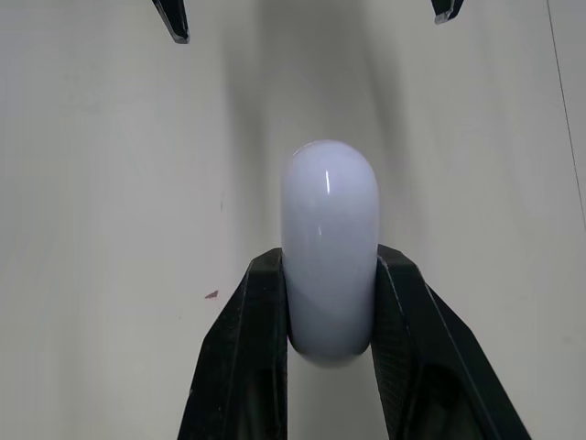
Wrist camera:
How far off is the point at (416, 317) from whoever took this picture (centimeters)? About 6.3 cm.
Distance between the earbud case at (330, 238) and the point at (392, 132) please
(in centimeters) About 15.1 cm.
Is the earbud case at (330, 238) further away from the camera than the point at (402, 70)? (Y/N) N.
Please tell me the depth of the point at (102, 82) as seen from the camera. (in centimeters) About 18.7 cm.
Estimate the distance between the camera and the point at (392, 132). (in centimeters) About 20.4 cm.
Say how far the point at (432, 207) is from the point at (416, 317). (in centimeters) About 15.1 cm.
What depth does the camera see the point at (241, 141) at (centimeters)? About 19.3 cm.
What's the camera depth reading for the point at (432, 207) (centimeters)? About 20.2 cm.
